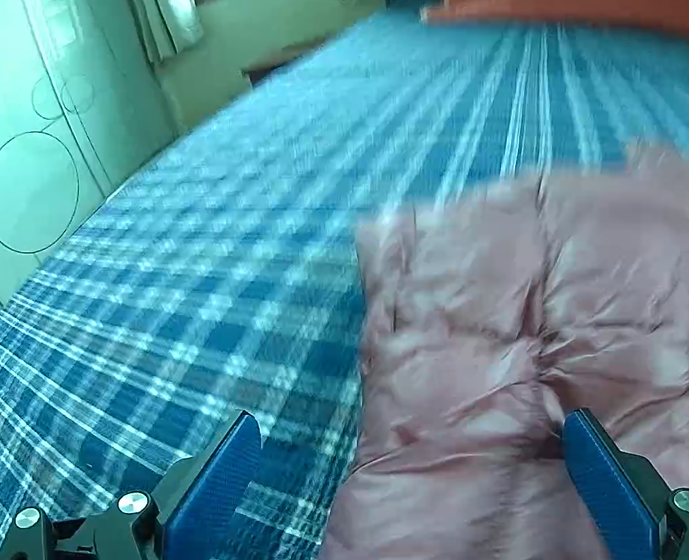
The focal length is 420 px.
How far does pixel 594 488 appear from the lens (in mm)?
77

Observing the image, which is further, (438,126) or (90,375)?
(438,126)

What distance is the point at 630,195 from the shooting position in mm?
164

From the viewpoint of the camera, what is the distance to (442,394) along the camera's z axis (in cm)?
12.2

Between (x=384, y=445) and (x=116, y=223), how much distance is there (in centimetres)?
33.7

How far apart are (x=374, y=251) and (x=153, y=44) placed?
1.970m

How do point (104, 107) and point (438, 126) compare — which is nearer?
point (438, 126)

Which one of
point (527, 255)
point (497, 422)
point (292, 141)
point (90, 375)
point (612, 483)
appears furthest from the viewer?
point (292, 141)

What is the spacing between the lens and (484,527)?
90 millimetres

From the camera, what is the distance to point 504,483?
3.82 inches

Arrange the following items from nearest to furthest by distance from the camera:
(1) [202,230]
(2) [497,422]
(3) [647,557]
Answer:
(3) [647,557] → (2) [497,422] → (1) [202,230]

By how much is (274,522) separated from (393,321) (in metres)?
0.085

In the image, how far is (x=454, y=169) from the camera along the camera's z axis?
27.0 centimetres

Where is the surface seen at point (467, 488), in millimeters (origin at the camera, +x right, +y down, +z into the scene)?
(31, 55, 99)

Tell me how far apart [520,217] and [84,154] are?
186.7 cm

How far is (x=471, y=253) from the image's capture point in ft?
0.544

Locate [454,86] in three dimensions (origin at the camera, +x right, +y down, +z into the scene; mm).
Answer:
(108, -205, 399)

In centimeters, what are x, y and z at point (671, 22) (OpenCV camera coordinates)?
(58.4, -51.4, 50.5)

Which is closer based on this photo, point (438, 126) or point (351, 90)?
point (438, 126)

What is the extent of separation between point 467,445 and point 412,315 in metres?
0.055

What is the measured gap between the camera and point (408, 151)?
0.302m

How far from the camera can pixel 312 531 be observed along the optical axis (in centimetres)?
12.5

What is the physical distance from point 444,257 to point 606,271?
0.214ft
